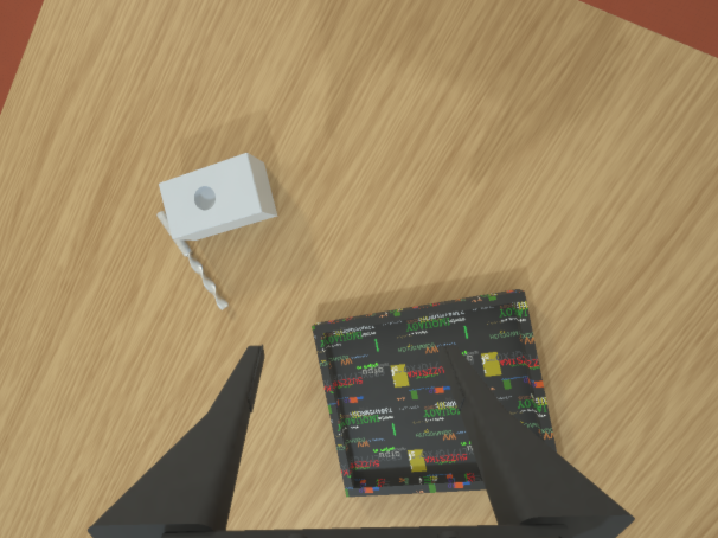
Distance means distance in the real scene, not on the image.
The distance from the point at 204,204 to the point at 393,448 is 196 millimeters.
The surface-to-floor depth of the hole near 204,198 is 5 millimeters.
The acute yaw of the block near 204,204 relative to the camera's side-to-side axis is 14°.
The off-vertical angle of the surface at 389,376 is 90°.
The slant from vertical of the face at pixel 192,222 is 90°.
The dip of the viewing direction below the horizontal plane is 81°.
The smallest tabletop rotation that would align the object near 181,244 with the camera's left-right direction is 53°.
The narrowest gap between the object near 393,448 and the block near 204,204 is 76 millimeters.
